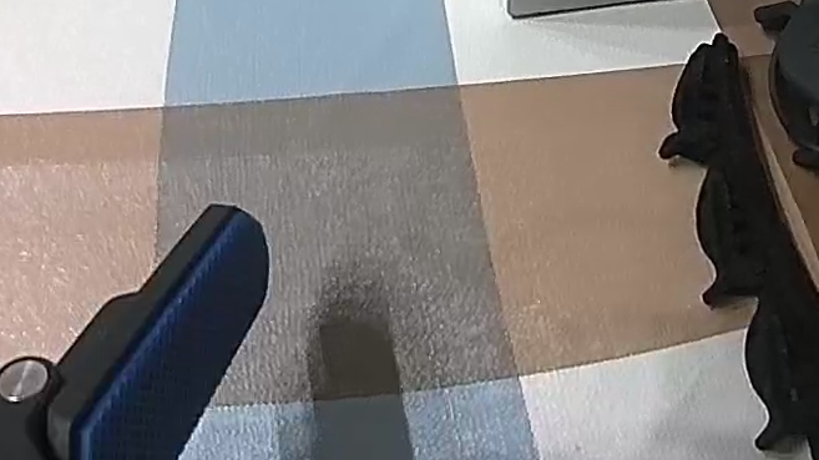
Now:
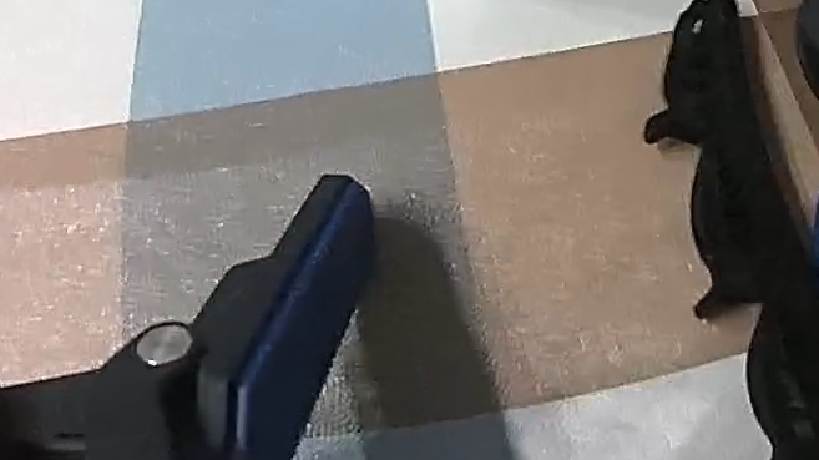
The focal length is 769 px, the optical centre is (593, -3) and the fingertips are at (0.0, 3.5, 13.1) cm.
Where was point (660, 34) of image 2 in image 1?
[659, 67]
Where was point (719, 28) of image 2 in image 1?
[723, 67]
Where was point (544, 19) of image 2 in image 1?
[551, 47]
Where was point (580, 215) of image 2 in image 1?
[588, 215]
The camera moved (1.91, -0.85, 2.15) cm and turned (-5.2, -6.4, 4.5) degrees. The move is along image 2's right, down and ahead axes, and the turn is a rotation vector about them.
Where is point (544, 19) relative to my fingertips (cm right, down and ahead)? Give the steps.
Match in image 1: (551, 47)
Lens distortion: small
Without the rotation = (551, 47) rotated by (5.2, 6.4, -4.5) degrees = (638, -23)
Parallax in x = 638 - 544 = 94 px
Pixels from centre = 638 - 593 = 45 px
Depth = (focal length * move right - pixels from centre * move ahead) / parallax = (769 * 1.91 - 45 * 2.15) / 94 = (1468.79 - 96.75) / 94 = 1372.04 / 94 = 14.6 cm
Right of the camera = (x - centre x) * depth / focal length = (544 - 593) * 14.6 / 769 = -0.9 cm
Down from the camera = (y - centre y) * depth / focal length = (19 - (-3)) * 14.6 / 769 = 0.4 cm
From the fingertips = (right, down, depth) - fingertips = (-0.9, 0.4, 14.6) - (0.0, 3.5, 13.1) = (-0.9, -3.1, 1.5) cm
Between the fingers? no
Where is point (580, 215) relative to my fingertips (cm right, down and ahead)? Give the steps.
Match in image 1: (588, 215)
Lens distortion: small
Without the rotation = (588, 215) rotated by (5.2, 6.4, -4.5) degrees = (688, 139)
Parallax in x = 688 - 580 = 108 px
Pixels from centre = 688 - 593 = 95 px
Depth = (focal length * move right - pixels from centre * move ahead) / parallax = (769 * 1.91 - 95 * 2.15) / 108 = (1468.79 - 204.25) / 108 = 1264.54 / 108 = 11.7 cm
Right of the camera = (x - centre x) * depth / focal length = (580 - 593) * 11.7 / 769 = -0.2 cm
Down from the camera = (y - centre y) * depth / focal length = (215 - (-3)) * 11.7 / 769 = 3.3 cm
From the fingertips = (right, down, depth) - fingertips = (-0.2, 3.3, 11.7) - (0.0, 3.5, 13.1) = (-0.2, -0.2, -1.4) cm
Between the fingers? yes
